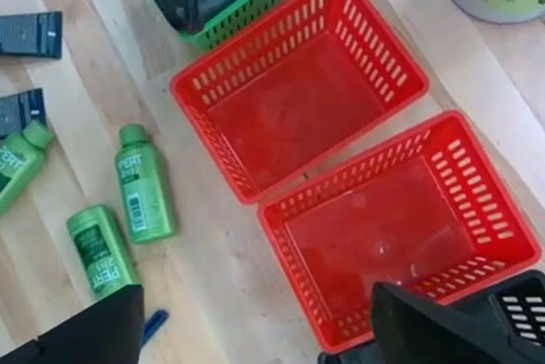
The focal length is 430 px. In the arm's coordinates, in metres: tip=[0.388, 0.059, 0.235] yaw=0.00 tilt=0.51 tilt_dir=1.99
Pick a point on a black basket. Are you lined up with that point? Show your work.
Black basket: at (524, 322)
Going straight down, the gripper lands at: (302, 288)
Error right in the image ≈ 0.151 m
Error up in the image ≈ -0.024 m
Image right, in the arm's axes = (cos(yaw), sin(yaw)) = (cos(0.00), sin(0.00)) = (1.000, 0.000)
Image up, in the arm's axes = (-sin(yaw), cos(yaw)) = (0.000, 1.000)
Move = error right × image right + error up × image up = 0.151 × (1.000, 0.000) + (-0.024) × (0.000, 1.000) = (0.151, -0.024) m
New position = tip + move = (0.388, 0.059) + (0.151, -0.024) = (0.539, 0.035) m
Length of the move = √(0.151² + (-0.024)²) = 0.153 m
Lined up (within 0.02 m)? 0.153 ≥ 0.02, so no
